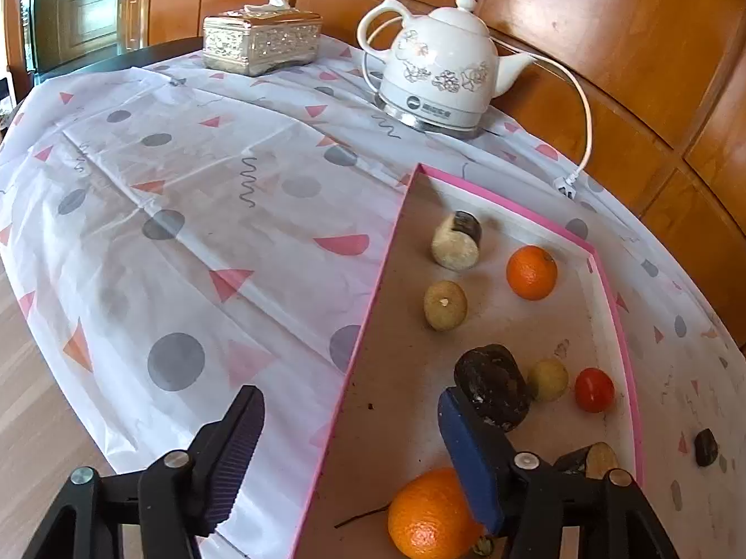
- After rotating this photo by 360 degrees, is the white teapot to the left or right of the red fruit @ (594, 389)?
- left
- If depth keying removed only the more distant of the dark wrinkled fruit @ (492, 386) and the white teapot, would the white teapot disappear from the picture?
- yes
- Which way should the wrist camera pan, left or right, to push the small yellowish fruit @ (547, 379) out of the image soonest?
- left
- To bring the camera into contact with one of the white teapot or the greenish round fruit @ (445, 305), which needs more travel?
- the white teapot
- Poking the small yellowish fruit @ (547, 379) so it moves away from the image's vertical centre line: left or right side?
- left
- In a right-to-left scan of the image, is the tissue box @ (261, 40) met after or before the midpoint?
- after
